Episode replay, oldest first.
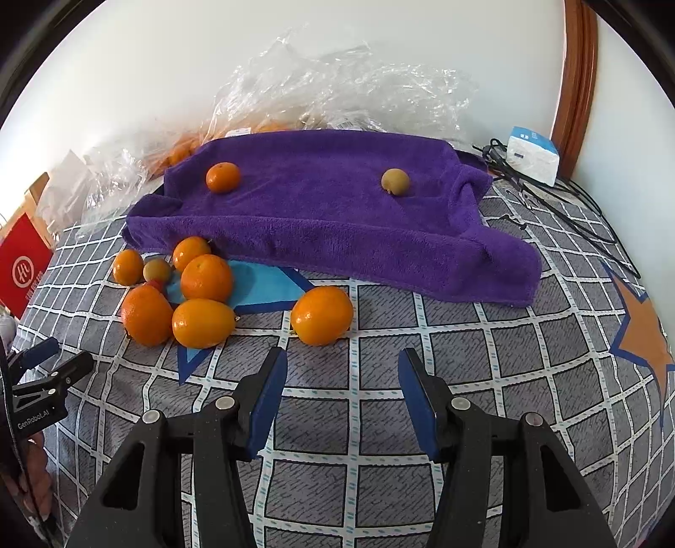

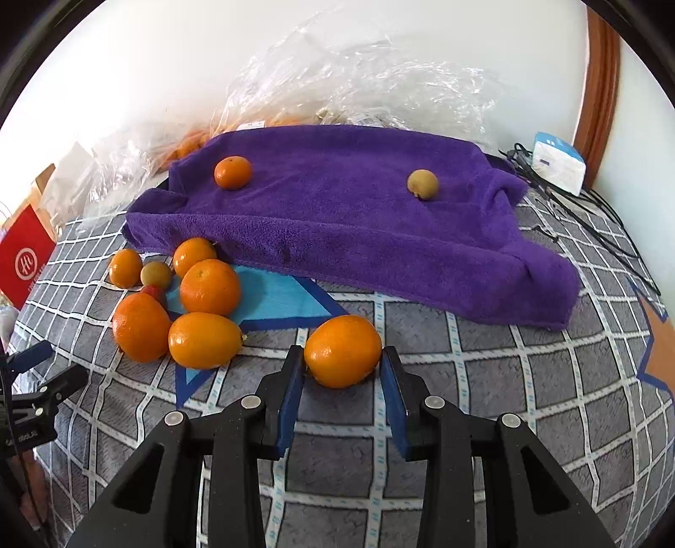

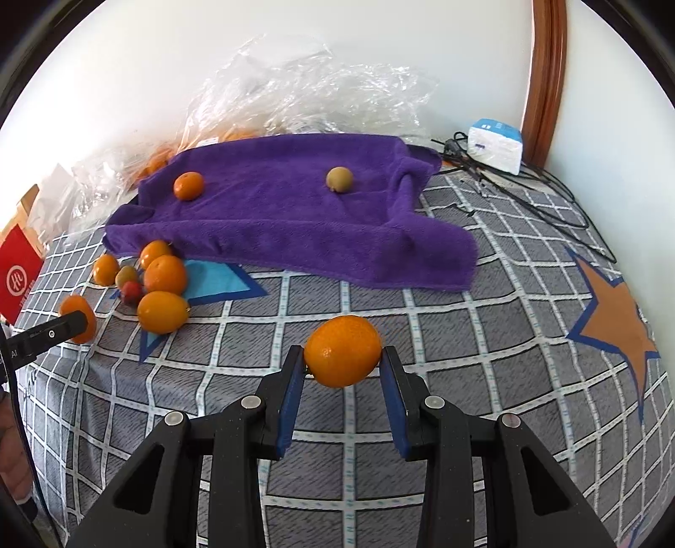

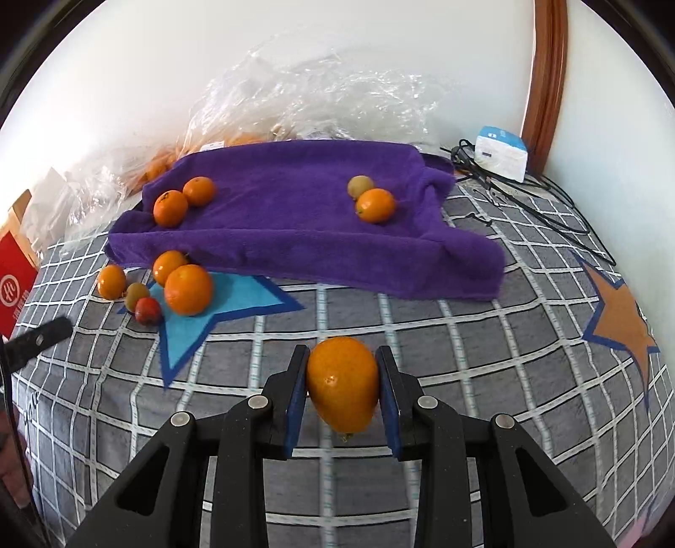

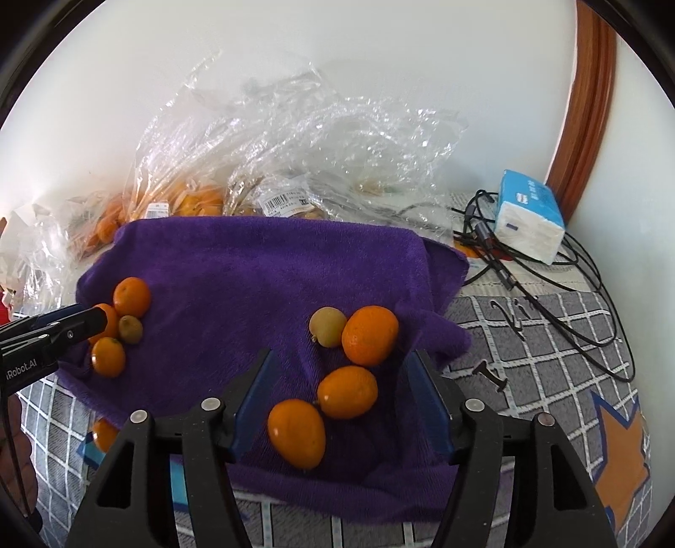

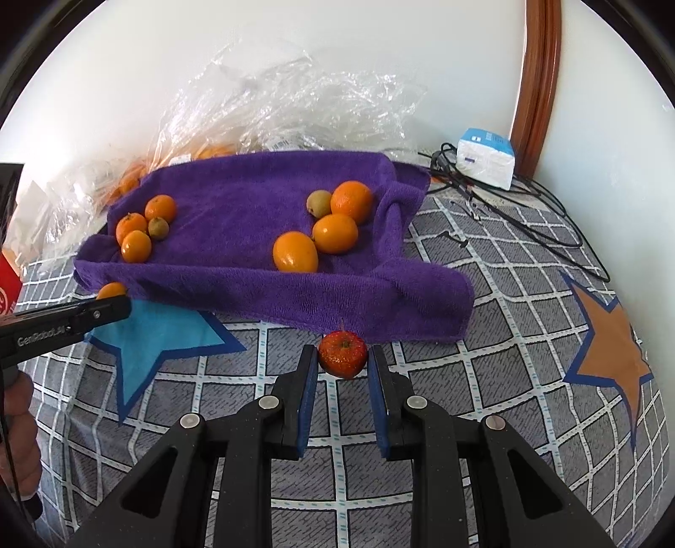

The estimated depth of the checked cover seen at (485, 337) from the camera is 154 mm.
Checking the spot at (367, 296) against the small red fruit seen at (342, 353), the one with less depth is the small red fruit seen at (342, 353).
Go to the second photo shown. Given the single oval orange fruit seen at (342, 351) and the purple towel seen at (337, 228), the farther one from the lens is the purple towel.
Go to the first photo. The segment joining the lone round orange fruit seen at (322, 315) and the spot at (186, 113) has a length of 530 mm.
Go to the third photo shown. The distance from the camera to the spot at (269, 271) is 194 mm.
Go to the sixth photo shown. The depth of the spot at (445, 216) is 239 mm.
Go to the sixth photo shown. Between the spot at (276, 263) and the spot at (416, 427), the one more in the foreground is the spot at (416, 427).
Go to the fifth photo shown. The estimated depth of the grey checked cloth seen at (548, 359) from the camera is 171 mm.
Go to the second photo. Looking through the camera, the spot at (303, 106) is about 326 mm away.
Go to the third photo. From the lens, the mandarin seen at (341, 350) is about 104 mm away.
